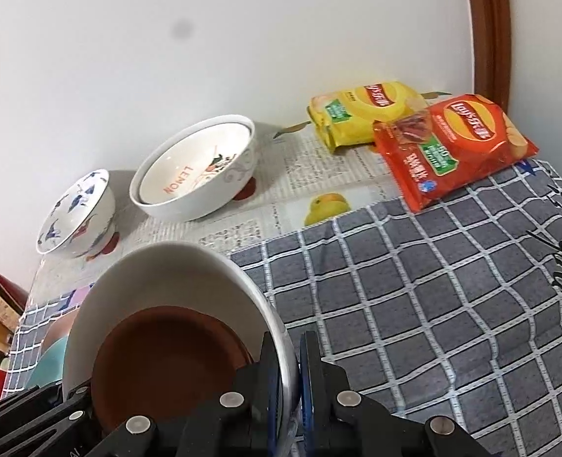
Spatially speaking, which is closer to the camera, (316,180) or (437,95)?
(316,180)

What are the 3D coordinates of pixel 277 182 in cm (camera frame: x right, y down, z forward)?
(-0.5, -6.1, 40.2)

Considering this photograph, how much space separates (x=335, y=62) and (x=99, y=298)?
0.464m

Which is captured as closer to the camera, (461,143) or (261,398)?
(261,398)

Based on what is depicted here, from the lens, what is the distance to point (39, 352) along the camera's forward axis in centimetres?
32.3

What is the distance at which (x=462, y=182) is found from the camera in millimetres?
277

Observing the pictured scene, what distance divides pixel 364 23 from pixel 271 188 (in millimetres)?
311

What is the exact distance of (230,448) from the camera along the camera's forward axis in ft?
0.195

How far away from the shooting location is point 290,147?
0.453 metres

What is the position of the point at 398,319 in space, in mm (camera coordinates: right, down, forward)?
(100, 76, 235)

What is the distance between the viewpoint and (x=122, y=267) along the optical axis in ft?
0.438

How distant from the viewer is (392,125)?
0.308 m

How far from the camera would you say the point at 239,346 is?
11.1 centimetres

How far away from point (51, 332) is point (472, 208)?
55.6cm

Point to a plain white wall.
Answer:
(137, 17)

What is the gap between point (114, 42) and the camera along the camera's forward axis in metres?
0.349

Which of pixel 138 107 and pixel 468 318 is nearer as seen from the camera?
pixel 468 318
